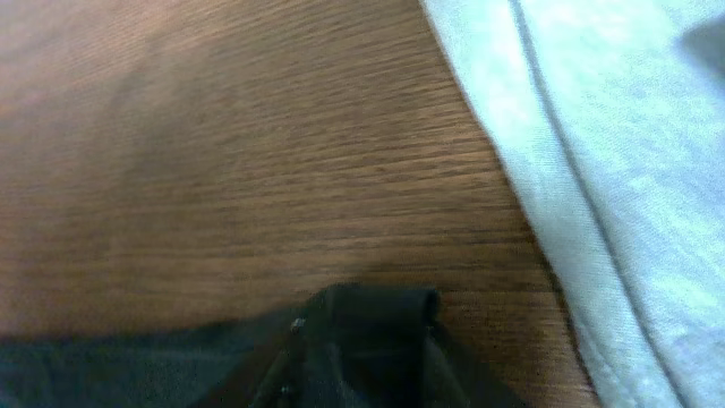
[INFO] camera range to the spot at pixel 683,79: 7.6 cm
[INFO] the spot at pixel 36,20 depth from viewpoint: 22.0 cm
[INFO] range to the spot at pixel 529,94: 9.1 cm
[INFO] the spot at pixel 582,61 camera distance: 8.6 cm
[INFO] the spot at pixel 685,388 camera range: 7.2 cm
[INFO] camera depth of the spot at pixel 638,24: 8.2 cm
